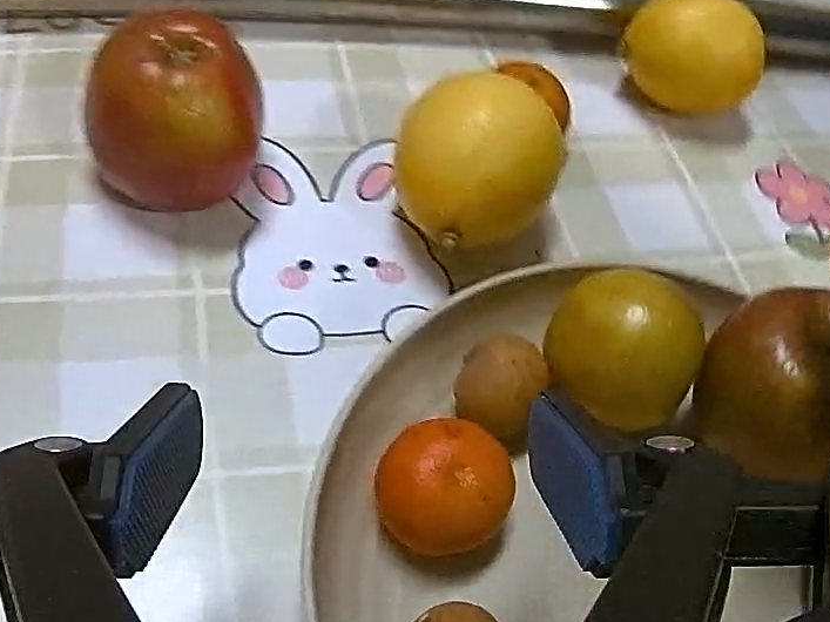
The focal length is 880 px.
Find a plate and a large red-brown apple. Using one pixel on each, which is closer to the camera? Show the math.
Plate: pixel (366, 587), depth ≈ 20.5 cm
Large red-brown apple: pixel (171, 95), depth ≈ 25.7 cm
Compare the depths: 20.5 < 25.7
Closer: plate
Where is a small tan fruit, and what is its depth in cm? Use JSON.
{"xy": [504, 370], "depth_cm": 23.4}
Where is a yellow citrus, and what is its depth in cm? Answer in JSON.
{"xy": [693, 47], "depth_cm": 34.0}
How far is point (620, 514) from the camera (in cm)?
9.8
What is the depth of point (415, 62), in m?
0.366
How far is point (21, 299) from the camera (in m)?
0.256
